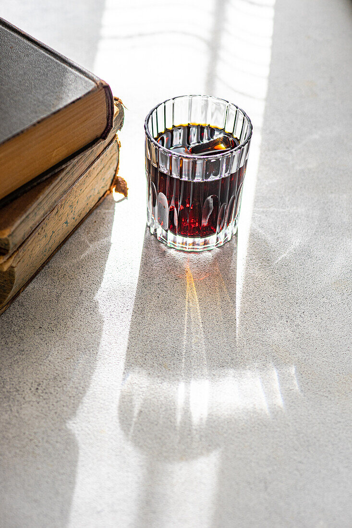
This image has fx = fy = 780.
1. Width of the faceted glass tumbler greater than 200 millimetres? Return a boolean.
false
2. Width of the dark red liquid greater than 100 millimetres? Return a boolean.
false
3. longest dimension the glass rim
79 millimetres
